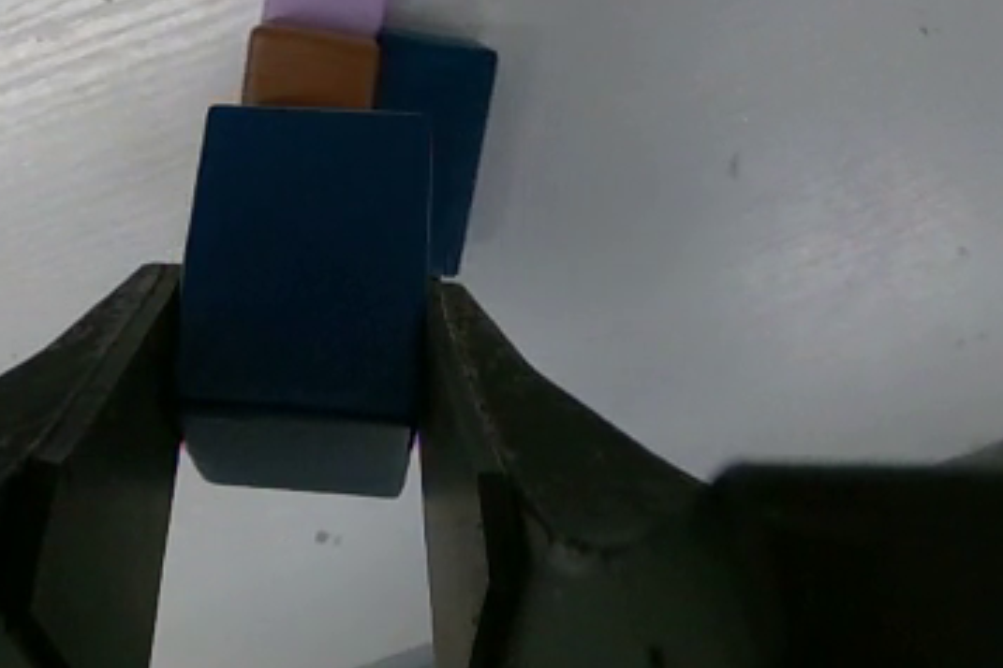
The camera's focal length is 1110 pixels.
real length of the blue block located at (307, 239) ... 0.049m
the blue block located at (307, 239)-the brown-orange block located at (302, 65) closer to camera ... The blue block
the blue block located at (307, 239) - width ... 0.028m
